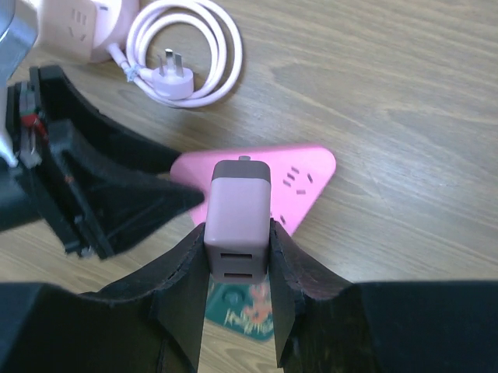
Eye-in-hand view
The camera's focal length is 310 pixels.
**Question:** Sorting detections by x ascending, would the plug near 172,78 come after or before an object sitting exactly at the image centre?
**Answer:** before

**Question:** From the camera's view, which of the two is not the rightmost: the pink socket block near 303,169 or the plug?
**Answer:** the plug

